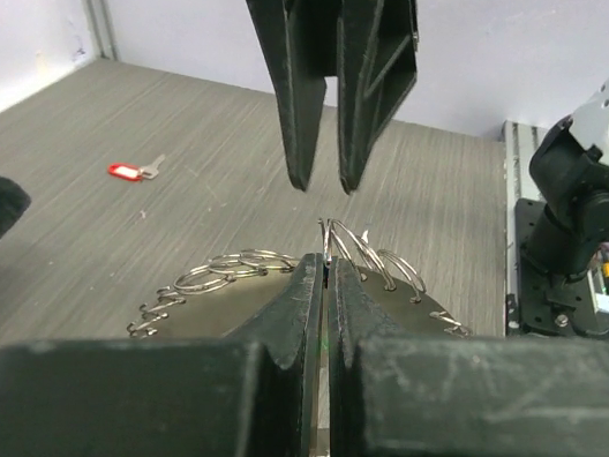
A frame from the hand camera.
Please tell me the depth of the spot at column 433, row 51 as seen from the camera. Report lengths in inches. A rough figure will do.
26

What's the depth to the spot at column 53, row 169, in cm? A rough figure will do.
57

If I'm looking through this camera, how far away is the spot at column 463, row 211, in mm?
539

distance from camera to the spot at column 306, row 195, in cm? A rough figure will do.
55

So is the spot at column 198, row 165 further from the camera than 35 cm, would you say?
yes

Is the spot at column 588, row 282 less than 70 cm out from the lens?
yes

